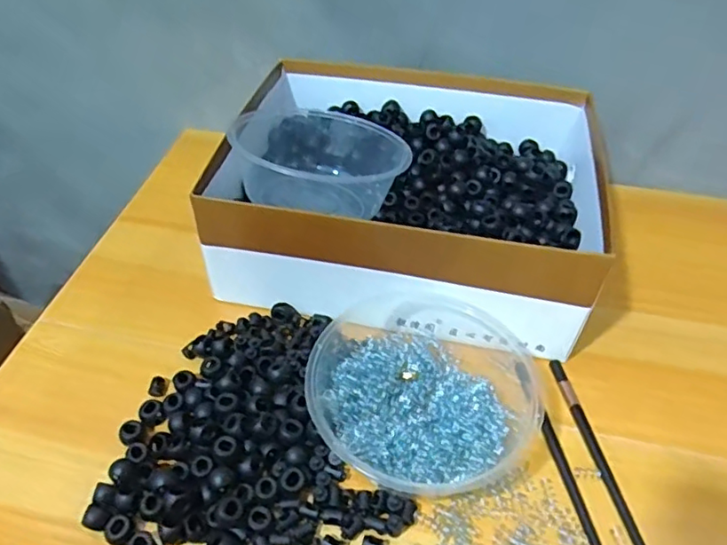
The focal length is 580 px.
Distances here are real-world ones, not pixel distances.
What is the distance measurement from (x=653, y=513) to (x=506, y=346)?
5.53 inches

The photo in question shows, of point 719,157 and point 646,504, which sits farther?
point 719,157

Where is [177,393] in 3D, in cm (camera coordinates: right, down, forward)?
(-13.3, 8.7, 40.9)

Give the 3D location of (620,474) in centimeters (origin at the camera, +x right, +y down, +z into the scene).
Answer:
(16.6, 13.1, 38.7)

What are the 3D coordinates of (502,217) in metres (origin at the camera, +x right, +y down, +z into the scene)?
(0.115, -0.046, 0.490)

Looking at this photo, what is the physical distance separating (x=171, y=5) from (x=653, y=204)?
51.3 cm

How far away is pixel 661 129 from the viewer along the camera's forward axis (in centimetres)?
57.8

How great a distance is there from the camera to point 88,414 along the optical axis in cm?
42.4

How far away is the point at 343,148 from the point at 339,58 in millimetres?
97

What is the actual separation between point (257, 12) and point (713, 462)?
52.1 cm

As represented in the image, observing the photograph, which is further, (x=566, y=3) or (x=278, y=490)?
(x=566, y=3)

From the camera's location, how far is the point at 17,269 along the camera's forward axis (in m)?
0.908

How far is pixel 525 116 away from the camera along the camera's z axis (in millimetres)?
552

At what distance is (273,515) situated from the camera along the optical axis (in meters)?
0.354

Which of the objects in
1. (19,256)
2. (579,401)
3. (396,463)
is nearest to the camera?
(396,463)

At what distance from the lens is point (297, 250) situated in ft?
1.460

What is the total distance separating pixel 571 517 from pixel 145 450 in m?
0.274

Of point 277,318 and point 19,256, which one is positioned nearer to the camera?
point 277,318

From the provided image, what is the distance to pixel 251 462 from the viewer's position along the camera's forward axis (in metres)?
0.363

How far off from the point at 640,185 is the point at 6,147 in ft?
2.630

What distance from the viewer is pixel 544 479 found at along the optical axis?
383 mm

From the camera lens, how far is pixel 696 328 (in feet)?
1.585

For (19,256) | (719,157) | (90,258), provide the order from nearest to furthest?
(90,258) → (719,157) → (19,256)
